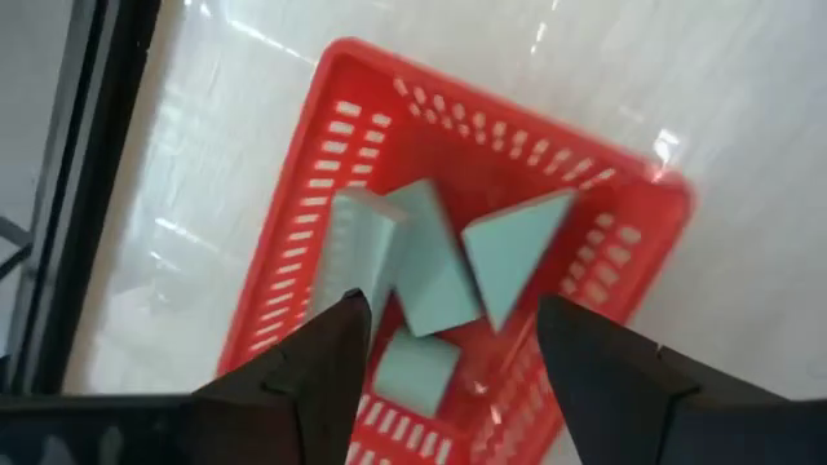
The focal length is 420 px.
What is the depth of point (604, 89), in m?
0.162
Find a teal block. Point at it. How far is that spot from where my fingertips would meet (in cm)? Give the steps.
Where the fingertips would meet: pixel (456, 309), depth ~ 11.0 cm
Teal block: pixel (507, 238), depth ~ 15.2 cm
Ahead = object depth - fingertip depth = 15.2 - 11.0 = 4.2 cm
Right of the fingertips ~ 2.2 cm
Down from the fingertips ~ -1.8 cm
Total distance = sqrt(ahead**2 + right**2 + down**2) = sqrt(4.2**2 + 2.2**2 + (-1.8)**2) = 5.1 cm
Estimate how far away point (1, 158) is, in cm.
24.9
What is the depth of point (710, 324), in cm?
16.5
